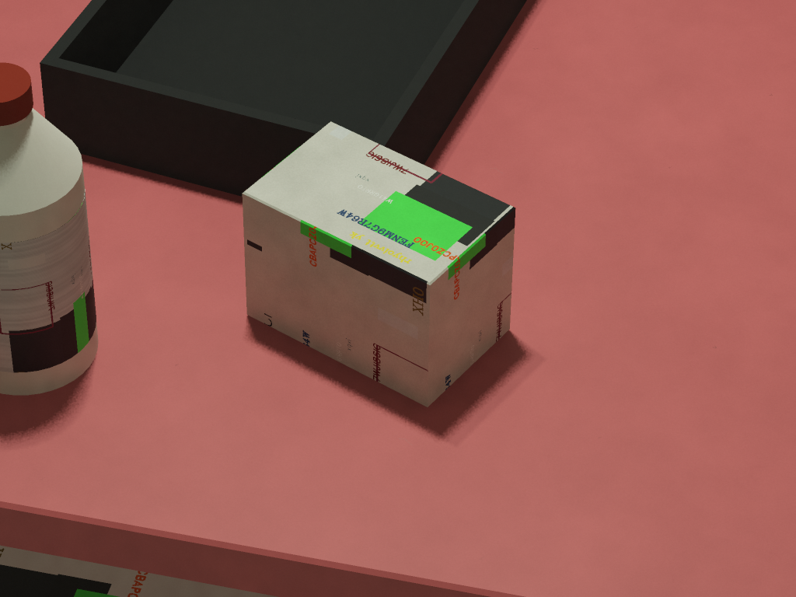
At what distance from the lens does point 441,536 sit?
123.4 cm

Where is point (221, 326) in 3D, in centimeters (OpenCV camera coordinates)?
(-8.6, 1.4, 133.8)

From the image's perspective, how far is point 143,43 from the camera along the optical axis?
1506 millimetres

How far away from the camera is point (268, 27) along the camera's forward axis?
151.7 centimetres

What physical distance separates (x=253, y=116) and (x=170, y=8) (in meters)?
0.179

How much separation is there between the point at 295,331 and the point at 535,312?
120mm

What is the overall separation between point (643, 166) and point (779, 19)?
158 mm

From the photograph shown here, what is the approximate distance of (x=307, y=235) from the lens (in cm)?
127.9

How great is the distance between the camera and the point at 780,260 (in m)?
1.378

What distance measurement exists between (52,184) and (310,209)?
0.125 m

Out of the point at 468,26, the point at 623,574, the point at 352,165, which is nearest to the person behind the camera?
the point at 623,574

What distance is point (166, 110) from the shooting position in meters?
1.394

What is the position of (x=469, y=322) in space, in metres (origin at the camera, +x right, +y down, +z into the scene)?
(0.034, 0.012, 1.296)

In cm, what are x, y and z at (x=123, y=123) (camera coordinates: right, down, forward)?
(-14.2, -9.0, 141.2)

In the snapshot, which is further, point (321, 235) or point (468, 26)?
point (468, 26)

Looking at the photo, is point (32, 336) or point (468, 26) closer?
point (32, 336)

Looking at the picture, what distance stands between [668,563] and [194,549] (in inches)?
8.43

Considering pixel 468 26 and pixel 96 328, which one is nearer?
pixel 96 328

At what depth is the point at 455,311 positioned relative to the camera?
4.190ft

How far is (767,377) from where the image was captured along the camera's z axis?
1.314 m

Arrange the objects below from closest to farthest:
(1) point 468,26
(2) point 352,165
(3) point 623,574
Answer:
(3) point 623,574, (2) point 352,165, (1) point 468,26

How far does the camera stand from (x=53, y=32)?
151.8cm
